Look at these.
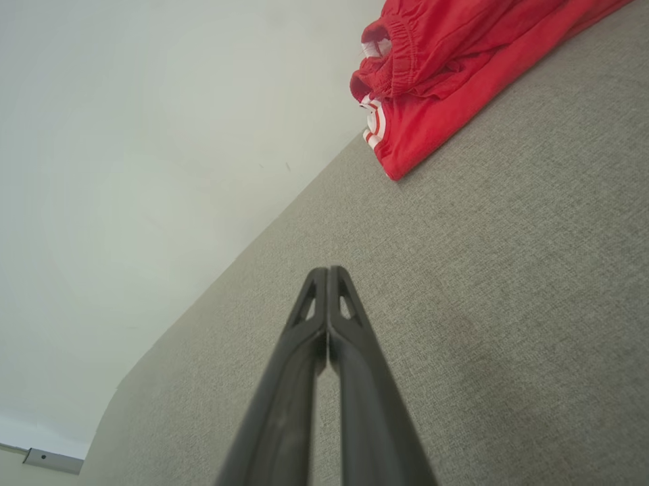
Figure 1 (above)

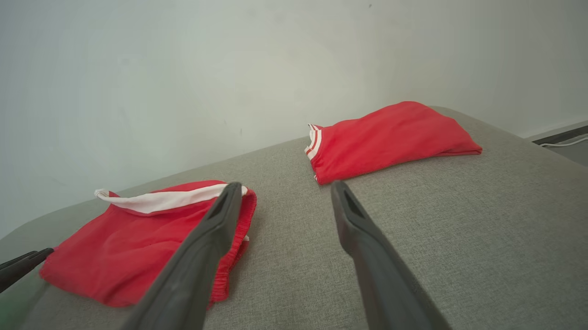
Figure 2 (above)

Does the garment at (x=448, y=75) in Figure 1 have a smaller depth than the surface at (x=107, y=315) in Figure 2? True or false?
False
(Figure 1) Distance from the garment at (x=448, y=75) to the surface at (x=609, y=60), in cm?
9.0 centimetres
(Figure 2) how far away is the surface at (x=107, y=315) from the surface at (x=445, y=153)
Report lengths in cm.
35.4 centimetres
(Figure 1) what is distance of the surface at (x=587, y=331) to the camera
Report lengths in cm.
11.1 centimetres
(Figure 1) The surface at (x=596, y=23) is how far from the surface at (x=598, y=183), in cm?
12.5 centimetres
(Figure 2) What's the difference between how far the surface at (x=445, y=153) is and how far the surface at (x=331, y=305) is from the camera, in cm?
9.5 centimetres
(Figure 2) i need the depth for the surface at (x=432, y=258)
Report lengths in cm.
16.4 centimetres
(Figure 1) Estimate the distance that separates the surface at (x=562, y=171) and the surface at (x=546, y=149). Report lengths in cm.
1.7 centimetres
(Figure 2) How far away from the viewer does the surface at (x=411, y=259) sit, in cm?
16.6 centimetres
